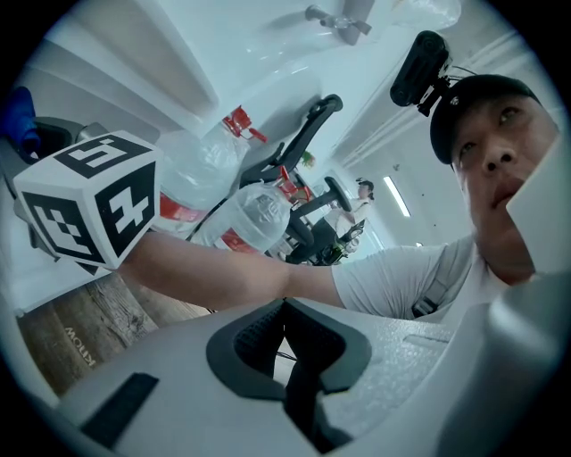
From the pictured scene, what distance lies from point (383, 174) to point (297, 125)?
126.26 inches

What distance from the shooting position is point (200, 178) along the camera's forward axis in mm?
277

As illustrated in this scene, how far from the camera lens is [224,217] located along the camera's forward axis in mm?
455

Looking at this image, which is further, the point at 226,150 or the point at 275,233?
the point at 275,233

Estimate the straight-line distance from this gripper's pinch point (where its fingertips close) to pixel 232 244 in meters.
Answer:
0.39

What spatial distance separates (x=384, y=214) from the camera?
366.3 centimetres

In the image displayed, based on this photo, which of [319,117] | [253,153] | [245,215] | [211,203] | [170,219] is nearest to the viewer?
[170,219]

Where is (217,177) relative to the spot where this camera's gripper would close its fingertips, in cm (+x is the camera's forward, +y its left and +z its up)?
(20.4, 18.4, 18.7)

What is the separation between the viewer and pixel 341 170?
4.00 metres

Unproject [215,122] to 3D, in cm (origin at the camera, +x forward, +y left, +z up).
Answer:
(15.8, 10.5, 15.9)

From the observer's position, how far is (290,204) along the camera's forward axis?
0.52 metres

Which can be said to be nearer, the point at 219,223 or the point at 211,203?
the point at 211,203

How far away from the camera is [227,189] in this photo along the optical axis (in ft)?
1.28

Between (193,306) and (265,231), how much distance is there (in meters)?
0.37

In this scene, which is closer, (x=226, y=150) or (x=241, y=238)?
(x=226, y=150)

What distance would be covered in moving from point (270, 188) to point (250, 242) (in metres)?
0.20

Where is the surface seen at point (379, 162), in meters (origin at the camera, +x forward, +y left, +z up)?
(2.786, -2.360, 1.658)

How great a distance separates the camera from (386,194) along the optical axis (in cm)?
318.5

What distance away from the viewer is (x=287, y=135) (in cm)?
95.1

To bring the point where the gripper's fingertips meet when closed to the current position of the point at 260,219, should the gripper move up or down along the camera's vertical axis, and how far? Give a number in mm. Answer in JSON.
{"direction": "up", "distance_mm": 86}

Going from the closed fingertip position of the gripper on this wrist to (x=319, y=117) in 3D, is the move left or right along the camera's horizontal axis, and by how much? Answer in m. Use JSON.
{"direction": "right", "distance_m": 0.171}

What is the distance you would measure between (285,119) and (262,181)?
23.28 inches

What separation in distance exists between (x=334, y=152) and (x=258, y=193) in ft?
12.84

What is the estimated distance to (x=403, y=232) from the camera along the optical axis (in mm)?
3309

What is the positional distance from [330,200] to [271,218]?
0.39 metres

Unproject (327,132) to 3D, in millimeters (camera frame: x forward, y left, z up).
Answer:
(1525, -561, 1280)

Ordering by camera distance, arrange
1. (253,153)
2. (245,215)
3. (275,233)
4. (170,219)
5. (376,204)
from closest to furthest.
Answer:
(170,219), (245,215), (275,233), (253,153), (376,204)
